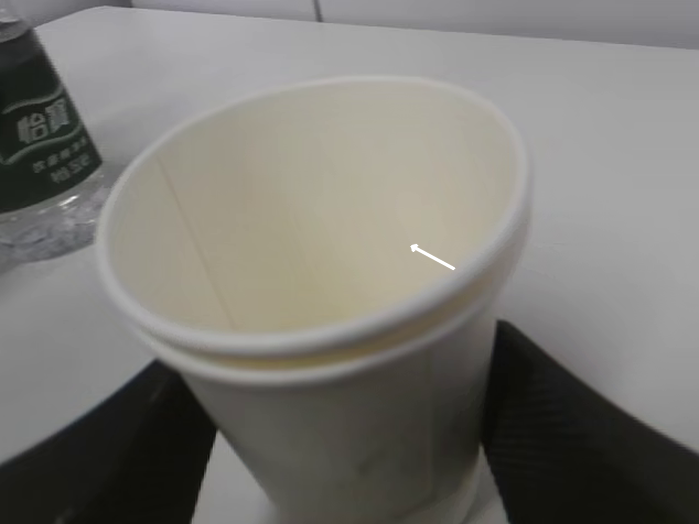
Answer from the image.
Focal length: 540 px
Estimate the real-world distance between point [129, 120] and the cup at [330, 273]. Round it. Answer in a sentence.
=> A string stretched from point [129, 120] to the cup at [330, 273] would measure 0.29 meters.
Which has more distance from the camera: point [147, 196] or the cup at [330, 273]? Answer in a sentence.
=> As for the cup at [330, 273] and point [147, 196], the farther away is the cup at [330, 273].
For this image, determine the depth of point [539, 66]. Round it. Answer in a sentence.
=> From the look of it, point [539, 66] is 0.32 meters from the camera.
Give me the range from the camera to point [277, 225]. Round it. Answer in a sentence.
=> The depth of point [277, 225] is 0.13 meters.
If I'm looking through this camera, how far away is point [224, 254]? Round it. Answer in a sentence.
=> From where the picture was taken, point [224, 254] is about 0.12 meters away.
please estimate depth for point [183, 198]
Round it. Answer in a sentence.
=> The depth of point [183, 198] is 0.11 meters.
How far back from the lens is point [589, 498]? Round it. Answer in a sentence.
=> The image puts point [589, 498] at a depth of 0.07 meters.
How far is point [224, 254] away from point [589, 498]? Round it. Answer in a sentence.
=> The Euclidean distance from point [224, 254] to point [589, 498] measures 0.09 meters.
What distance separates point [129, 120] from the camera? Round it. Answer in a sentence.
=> Point [129, 120] has a depth from the camera of 0.38 meters.
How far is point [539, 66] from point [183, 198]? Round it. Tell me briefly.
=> Straight-line distance, point [539, 66] to point [183, 198]: 0.28 meters.
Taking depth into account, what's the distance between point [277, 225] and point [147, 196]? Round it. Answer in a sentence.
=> From point [277, 225] to point [147, 196] it is 0.04 meters.
